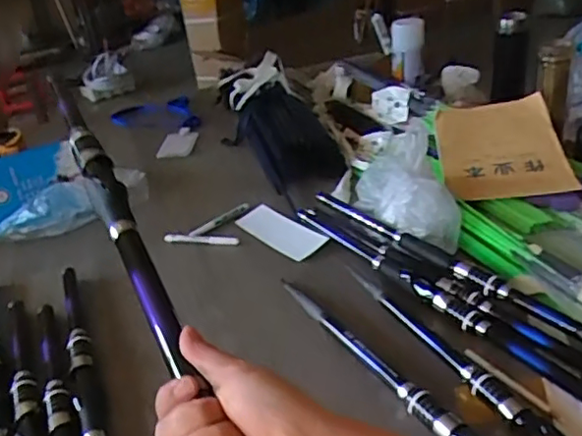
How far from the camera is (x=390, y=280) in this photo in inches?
31.16

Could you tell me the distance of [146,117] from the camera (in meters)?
1.47

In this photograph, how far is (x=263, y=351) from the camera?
30.28 inches

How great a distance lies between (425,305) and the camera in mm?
747

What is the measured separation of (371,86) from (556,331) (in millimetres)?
740

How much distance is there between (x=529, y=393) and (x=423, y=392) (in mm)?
111

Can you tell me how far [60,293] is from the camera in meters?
0.84

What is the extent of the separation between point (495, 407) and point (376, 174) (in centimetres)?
41.1

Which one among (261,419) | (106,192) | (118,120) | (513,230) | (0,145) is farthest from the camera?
(118,120)

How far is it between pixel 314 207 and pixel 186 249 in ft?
0.70

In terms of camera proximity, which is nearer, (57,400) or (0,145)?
(57,400)

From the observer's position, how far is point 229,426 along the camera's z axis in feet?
1.02

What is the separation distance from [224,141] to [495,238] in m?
0.67

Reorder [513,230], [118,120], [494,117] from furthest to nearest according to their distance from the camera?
[118,120] → [494,117] → [513,230]

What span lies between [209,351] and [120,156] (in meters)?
1.04

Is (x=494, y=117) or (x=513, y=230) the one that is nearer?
(x=513, y=230)

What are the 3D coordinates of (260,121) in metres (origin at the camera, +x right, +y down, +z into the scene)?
(-0.062, -0.194, 1.207)

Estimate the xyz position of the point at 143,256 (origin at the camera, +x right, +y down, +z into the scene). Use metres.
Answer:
(-0.110, 0.029, 0.449)

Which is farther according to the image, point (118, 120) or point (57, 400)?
point (118, 120)

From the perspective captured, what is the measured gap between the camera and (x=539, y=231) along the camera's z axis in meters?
0.82

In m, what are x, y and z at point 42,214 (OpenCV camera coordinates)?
(-0.396, -0.005, 0.960)

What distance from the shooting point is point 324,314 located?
0.74 m

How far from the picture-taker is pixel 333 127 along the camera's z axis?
1.26 metres
